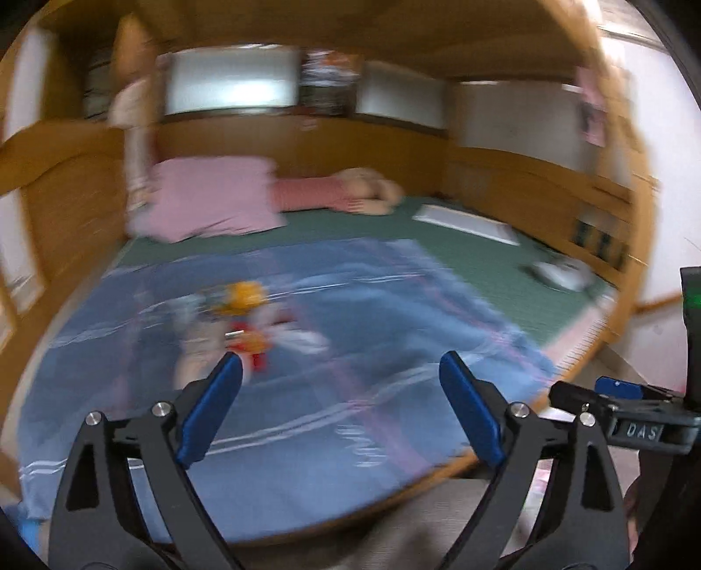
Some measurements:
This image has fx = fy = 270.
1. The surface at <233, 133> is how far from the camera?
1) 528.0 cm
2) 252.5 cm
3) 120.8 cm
3
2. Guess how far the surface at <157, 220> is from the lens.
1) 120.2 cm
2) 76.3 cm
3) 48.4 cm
2
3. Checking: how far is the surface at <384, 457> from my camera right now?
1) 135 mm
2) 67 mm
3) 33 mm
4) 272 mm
4
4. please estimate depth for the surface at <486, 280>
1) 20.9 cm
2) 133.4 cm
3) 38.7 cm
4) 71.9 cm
4
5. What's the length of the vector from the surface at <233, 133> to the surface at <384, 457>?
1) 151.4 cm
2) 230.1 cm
1
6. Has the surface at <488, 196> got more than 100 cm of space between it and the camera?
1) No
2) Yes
2
